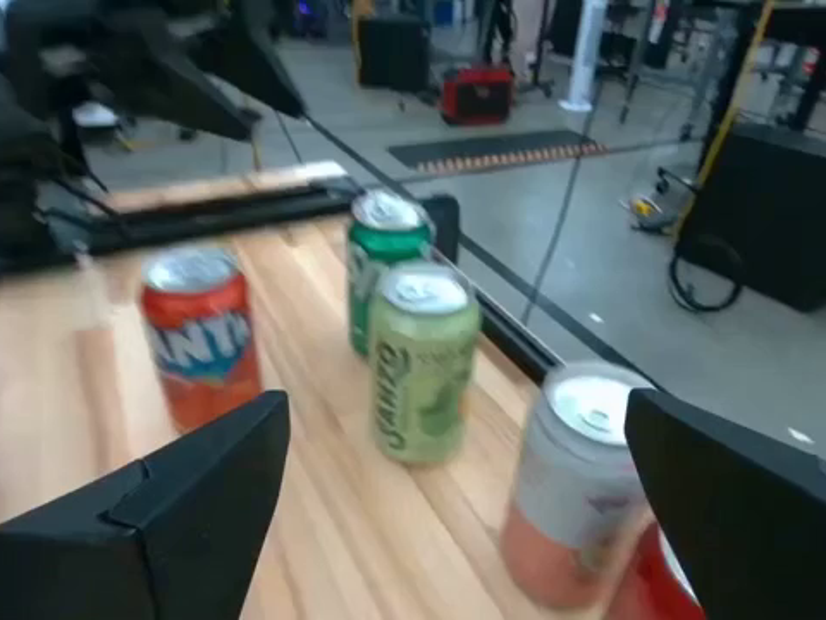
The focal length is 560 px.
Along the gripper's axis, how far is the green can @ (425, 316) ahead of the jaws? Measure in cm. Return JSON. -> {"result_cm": 19.3}
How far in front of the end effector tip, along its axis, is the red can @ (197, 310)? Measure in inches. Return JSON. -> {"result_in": 8.0}
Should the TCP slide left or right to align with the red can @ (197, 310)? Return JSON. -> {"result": "left"}
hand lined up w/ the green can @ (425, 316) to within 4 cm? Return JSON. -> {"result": false}
